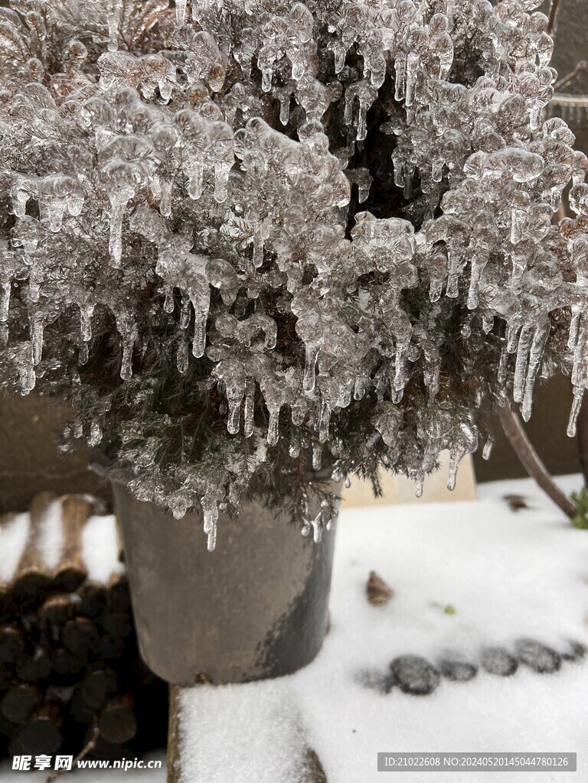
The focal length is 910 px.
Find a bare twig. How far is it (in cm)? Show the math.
Location: (532, 459)
Opposite edges: (498, 408), (570, 518)
Size in the image = √((570 - 498)² + (518 - 408)²) = 131 px
Physical size ≈ 17.5 cm
Depth = focal length · physical size / size in the image = 910 · 17.5 / 131 = 121.6 cm
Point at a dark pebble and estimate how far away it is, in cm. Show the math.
Location: (413, 675)
Opposite edges: (390, 667), (438, 683)
Size in the image = √((438 - 390)² + (683 - 667)²) = 51 px
Physical size ≈ 5.1 cm
Depth = focal length · physical size / size in the image = 910 · 5.1 / 51 = 91.0 cm
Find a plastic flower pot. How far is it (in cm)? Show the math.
Location: (223, 591)
Opposite edges: (125, 551), (325, 631)
Size in the image = √((325 - 125)² + (631 - 551)²) = 215 px
Physical size ≈ 20.9 cm
Depth = focal length · physical size / size in the image = 910 · 20.9 / 215 = 88.5 cm
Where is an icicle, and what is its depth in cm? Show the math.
Location: (533, 368)
Opposite edges: (524, 419), (542, 329)
Size in the image = √((542 - 524)² + (419 - 329)²) = 92 px
Physical size ≈ 6.9 cm
Depth = focal length · physical size / size in the image = 910 · 6.9 / 92 = 68.2 cm
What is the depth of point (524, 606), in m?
1.02
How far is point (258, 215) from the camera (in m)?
0.64
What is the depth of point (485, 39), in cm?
76.0
